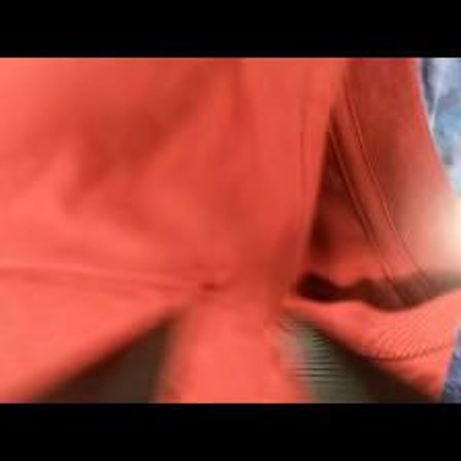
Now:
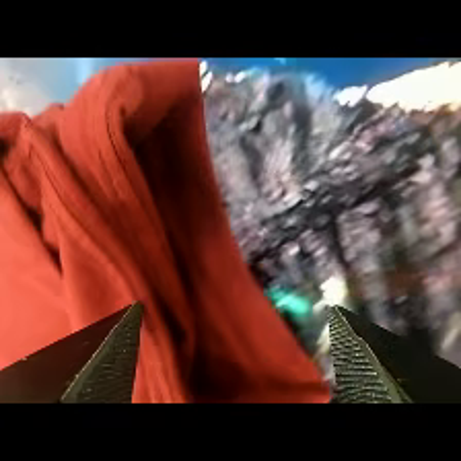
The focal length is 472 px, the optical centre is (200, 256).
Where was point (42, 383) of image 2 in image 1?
on the gripper
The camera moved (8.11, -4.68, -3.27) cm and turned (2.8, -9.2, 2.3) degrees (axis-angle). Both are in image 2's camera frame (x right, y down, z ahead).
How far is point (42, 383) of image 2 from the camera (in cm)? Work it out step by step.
Match in image 1: it moves with the camera, so can't triangulate
Depth ≈ 7.6 cm
